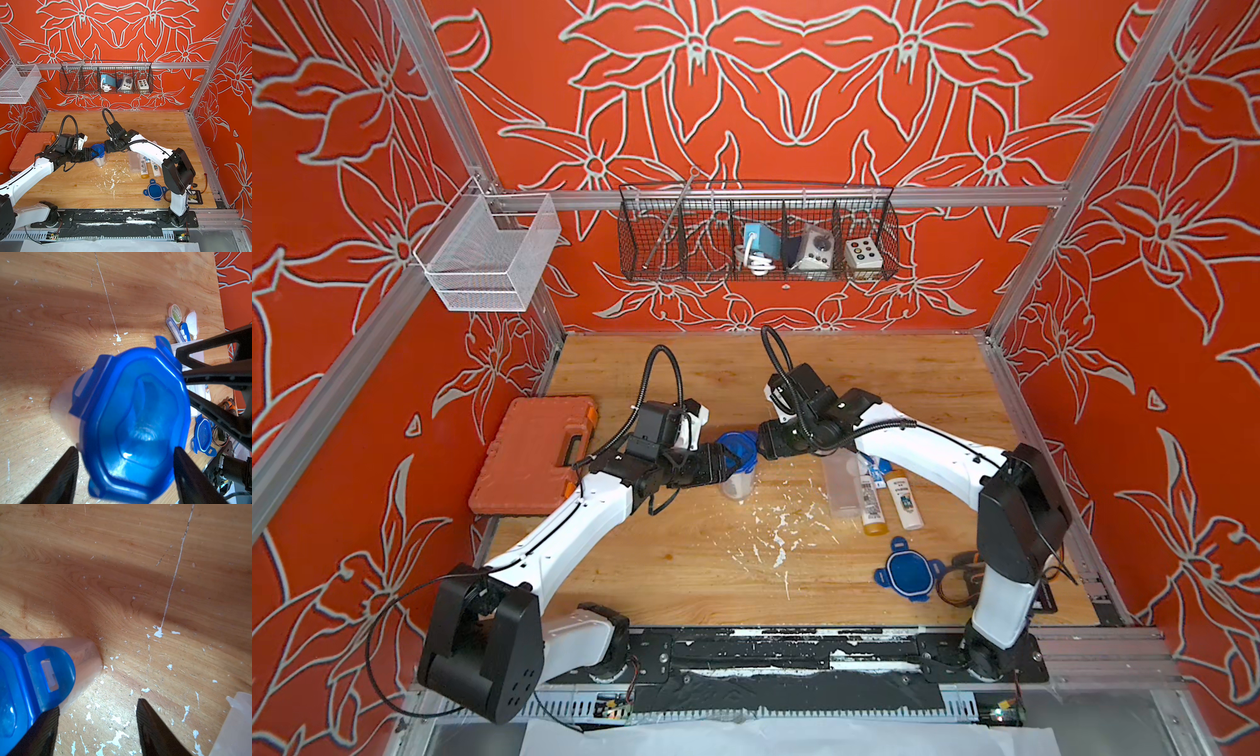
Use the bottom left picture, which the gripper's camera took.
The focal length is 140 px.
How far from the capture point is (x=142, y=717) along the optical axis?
3.35 inches

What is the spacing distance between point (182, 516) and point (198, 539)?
3.8 cm

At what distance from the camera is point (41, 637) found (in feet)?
0.77

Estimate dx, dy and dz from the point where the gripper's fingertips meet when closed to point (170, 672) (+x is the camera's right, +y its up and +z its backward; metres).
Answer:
(0.075, -0.003, -0.109)

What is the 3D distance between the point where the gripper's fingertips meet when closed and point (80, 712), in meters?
0.16

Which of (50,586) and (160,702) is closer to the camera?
(160,702)

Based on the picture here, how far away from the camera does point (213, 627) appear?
0.647 feet

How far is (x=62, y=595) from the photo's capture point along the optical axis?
0.755ft

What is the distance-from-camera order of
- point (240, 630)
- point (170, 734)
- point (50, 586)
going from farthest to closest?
1. point (50, 586)
2. point (240, 630)
3. point (170, 734)

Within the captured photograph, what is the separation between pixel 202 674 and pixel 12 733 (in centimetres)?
20.3

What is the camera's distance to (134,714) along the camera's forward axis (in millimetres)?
210

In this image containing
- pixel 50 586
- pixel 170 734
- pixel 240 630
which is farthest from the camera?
pixel 50 586

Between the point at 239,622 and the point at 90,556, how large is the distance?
218mm

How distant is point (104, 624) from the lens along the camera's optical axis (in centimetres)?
21.8

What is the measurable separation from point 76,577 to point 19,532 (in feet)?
0.55

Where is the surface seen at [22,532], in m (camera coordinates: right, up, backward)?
(-0.209, 0.184, -0.246)

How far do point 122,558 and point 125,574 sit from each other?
24mm

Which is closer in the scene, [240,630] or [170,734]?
[170,734]

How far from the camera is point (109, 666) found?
21.6cm

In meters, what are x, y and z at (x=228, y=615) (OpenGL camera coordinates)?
(0.118, 0.017, -0.195)

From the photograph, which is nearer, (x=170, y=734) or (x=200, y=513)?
(x=170, y=734)

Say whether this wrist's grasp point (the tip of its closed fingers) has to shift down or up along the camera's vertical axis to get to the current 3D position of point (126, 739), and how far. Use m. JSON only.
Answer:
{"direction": "down", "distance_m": 0.098}

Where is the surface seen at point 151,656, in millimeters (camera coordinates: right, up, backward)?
(32, -34, -208)

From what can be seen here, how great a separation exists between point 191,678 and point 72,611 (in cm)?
19.4

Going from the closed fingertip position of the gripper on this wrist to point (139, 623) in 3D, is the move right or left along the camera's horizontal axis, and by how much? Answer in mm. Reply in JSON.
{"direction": "right", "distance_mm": 35}

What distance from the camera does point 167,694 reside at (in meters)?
0.20

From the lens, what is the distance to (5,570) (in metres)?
0.25
